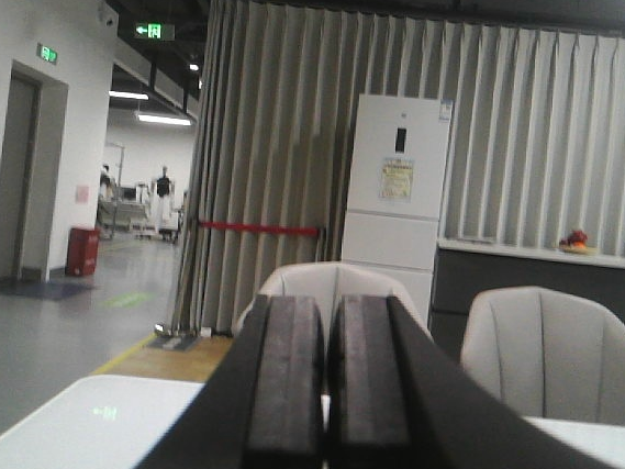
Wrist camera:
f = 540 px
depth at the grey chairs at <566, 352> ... 132 cm
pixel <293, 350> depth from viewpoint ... 9 cm
